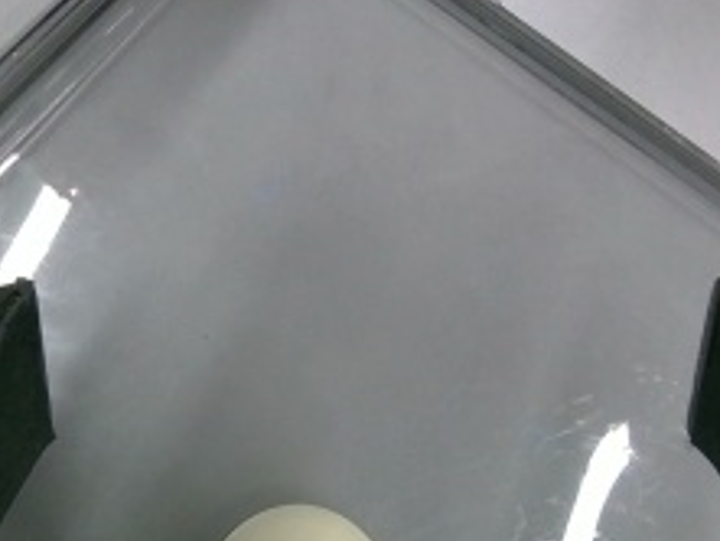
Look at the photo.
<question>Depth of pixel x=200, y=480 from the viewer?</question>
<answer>Its depth is about 0.124 m.</answer>
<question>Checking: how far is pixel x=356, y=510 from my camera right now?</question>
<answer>I'd say 0.133 m.</answer>
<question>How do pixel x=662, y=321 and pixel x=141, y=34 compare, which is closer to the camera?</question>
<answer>That would be pixel x=141, y=34.</answer>
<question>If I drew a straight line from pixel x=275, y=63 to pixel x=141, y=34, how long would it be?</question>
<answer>Around 0.030 m, point to point.</answer>
